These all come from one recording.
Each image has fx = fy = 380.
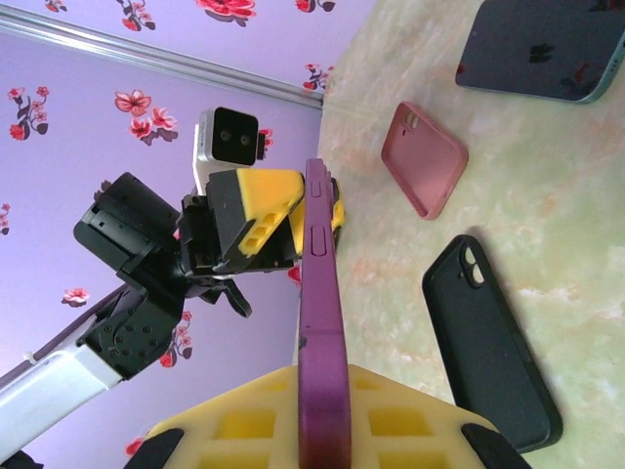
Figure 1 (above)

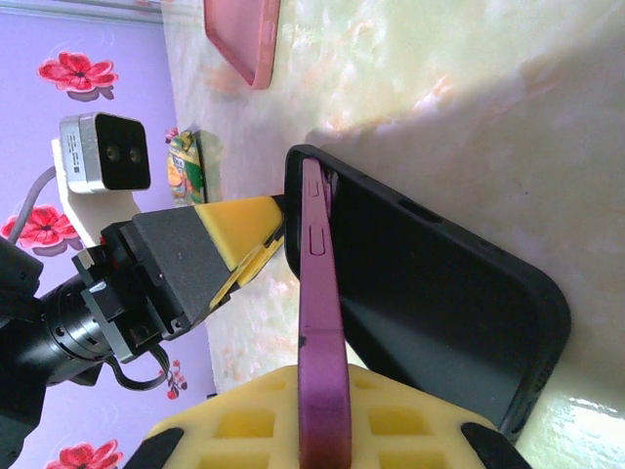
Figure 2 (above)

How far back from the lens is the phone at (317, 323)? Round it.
roughly 7 centimeters
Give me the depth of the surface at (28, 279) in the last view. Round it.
roughly 22 centimeters
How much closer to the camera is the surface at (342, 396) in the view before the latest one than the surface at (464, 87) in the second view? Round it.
5 centimeters
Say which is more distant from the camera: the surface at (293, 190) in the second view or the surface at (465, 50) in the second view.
the surface at (293, 190) in the second view
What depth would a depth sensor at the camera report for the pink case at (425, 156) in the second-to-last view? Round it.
roughly 38 centimeters
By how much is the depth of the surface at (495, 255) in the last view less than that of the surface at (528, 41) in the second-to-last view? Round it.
16 centimeters
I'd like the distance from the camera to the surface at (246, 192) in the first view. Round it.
roughly 23 centimeters
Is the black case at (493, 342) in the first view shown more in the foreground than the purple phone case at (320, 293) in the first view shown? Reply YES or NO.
NO
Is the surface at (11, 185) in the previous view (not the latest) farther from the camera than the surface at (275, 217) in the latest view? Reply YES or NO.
YES
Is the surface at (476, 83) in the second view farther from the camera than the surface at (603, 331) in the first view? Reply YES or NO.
NO
